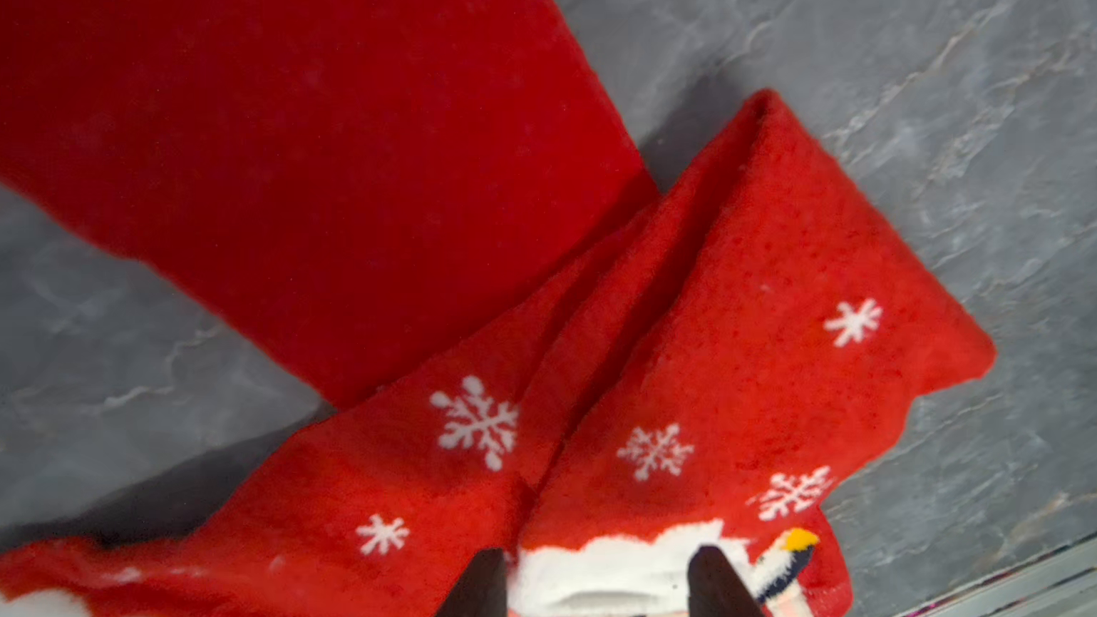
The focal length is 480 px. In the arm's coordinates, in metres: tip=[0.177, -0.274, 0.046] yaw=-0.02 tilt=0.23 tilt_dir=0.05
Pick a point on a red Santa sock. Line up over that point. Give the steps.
Red Santa sock: pixel (656, 415)
Spot straight below the gripper: (576, 527)
Offset right in the image ≈ 0.016 m
Offset up in the image ≈ 0.026 m
Image right, in the arm's axes = (cos(yaw), sin(yaw)) = (cos(-0.02), sin(-0.02)) = (1.000, -0.020)
Image up, in the arm's axes = (-sin(yaw), cos(yaw)) = (0.020, 1.000)
Move = offset right · image right + offset up · image up = 0.016 · (1.000, -0.020) + 0.026 · (0.020, 1.000) = (0.017, 0.026) m
Goal = tip + move = (0.177, -0.274) + (0.017, 0.026) = (0.194, -0.248) m
Length of the move = √(0.017² + 0.026²) = 0.031 m
Already lined up (within 0.02 m)? 0.031 ≥ 0.02, so no
